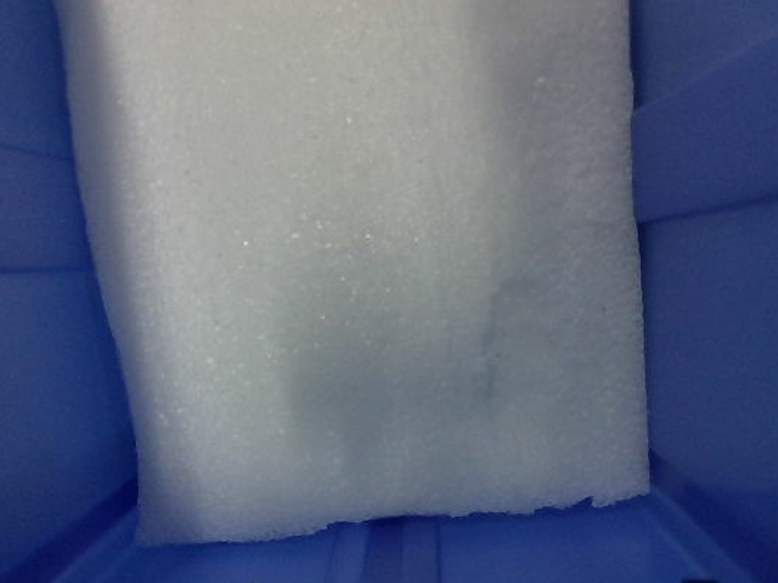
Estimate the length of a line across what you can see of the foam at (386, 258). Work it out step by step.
Physical span: about 16.5 cm
Edge pixels: (98, 272), (635, 247)
Span in the image = sqrt((635 - 98)^2 + (272 - 247)^2) = 538 px
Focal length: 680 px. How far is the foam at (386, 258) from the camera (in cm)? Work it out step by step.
Depth = focal length * physical span / span in the image = 680 * 16.5 / 538 = 20.9 cm
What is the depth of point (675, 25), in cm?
17.3
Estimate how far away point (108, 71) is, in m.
0.203
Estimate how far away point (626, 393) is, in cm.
21.5
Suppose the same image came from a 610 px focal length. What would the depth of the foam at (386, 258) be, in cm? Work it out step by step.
Depth = focal length * physical span / span in the image = 610 * 16.5 / 538 = 18.7 cm
